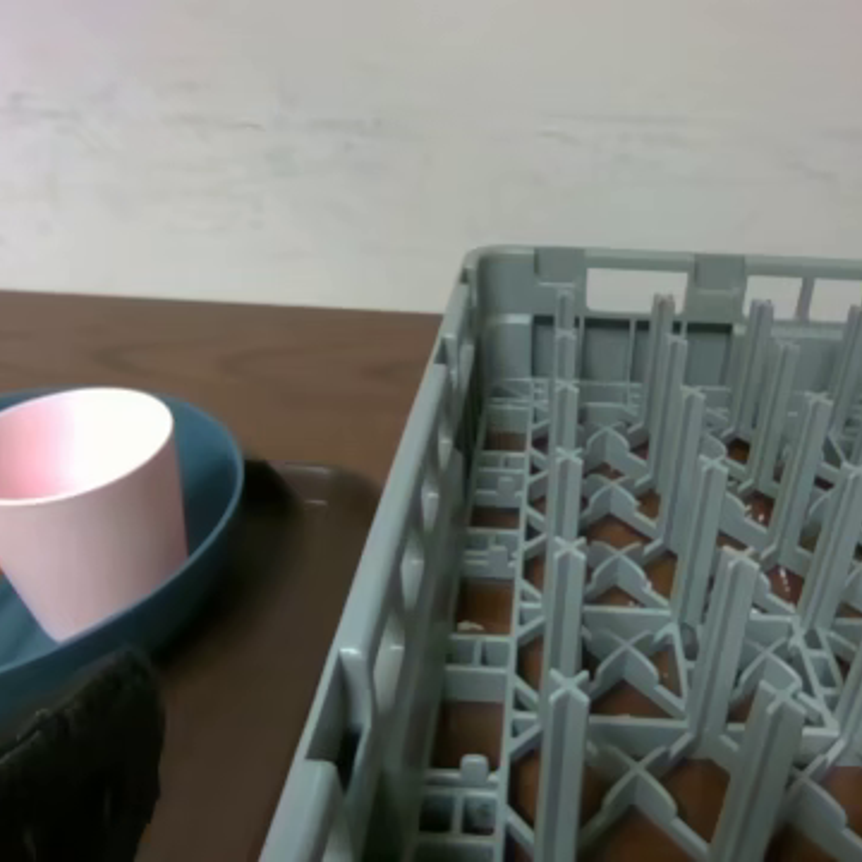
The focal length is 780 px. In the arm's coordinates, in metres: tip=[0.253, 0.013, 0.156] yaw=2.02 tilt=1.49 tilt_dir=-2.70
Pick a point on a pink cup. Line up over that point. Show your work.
Pink cup: at (63, 468)
Where the gripper would land: below the picture
Error right in the picture ≈ -0.185 m
Error up in the picture ≈ 0.197 m
Picture right, in the arm's axes = (cos(yaw), sin(yaw)) = (cos(2.02), sin(2.02)) = (-0.434, 0.901)
Picture up, in the arm's axes = (-sin(yaw), cos(yaw)) = (-0.901, -0.434)
Move = error right · picture right + error up · picture up = -0.185 · (-0.434, 0.901) + 0.197 · (-0.901, -0.434) = (-0.097, -0.252) m
Goal = tip + move = (0.253, 0.013) + (-0.097, -0.252) = (0.156, -0.239) m
Length of the move = √((-0.097)² + (-0.252)²) = 0.270 m
Lined up already (within 0.02 m)? 0.270 ≥ 0.02, so no
